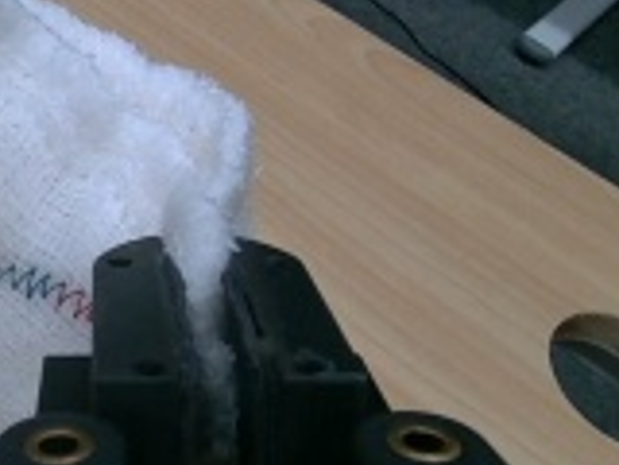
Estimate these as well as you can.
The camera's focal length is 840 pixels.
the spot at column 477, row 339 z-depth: 28.8 cm.
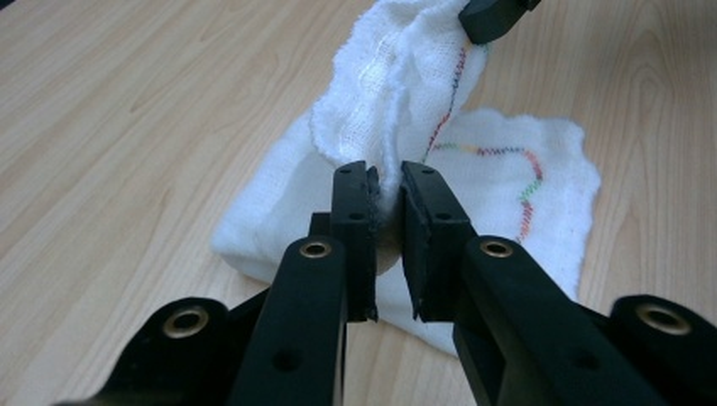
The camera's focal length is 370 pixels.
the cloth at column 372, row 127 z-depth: 10.4 cm.
